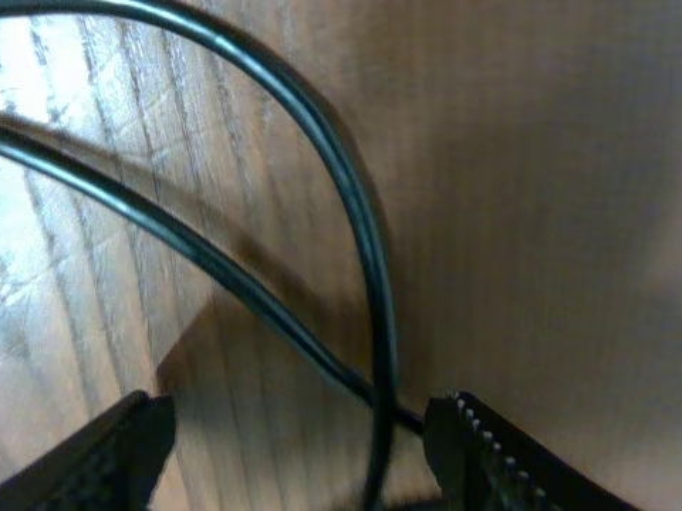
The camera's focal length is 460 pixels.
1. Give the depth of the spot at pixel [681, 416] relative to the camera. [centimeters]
12.3 cm.
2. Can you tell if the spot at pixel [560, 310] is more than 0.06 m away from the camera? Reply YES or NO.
YES.
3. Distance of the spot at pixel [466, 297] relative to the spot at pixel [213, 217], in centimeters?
5.5 cm.
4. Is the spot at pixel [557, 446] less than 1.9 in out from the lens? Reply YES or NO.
NO.
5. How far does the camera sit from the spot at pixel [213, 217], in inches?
3.3 in.
